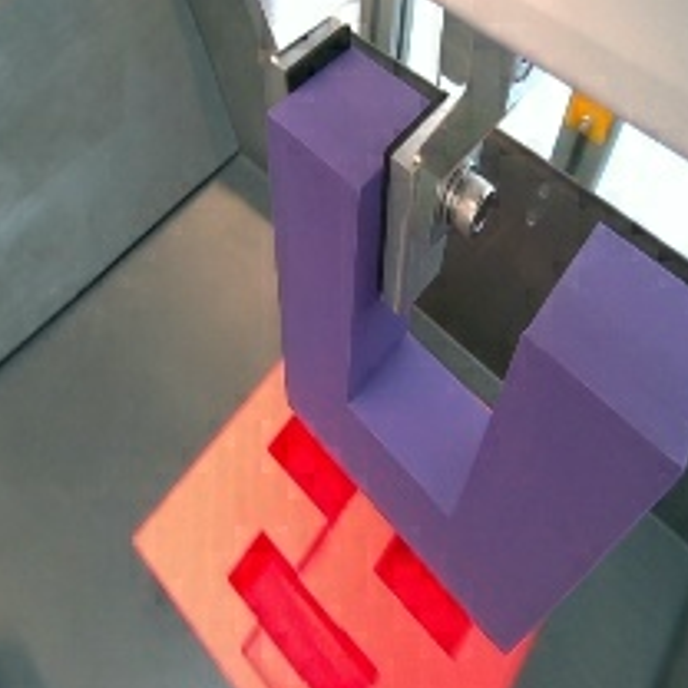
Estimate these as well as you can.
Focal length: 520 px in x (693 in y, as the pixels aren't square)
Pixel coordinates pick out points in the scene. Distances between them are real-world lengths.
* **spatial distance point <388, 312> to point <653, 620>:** 14.0 in
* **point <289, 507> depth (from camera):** 14.2 in
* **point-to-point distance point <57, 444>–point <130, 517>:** 3.5 in
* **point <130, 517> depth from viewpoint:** 16.1 in
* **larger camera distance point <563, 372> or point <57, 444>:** point <57, 444>
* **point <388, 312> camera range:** 6.2 in
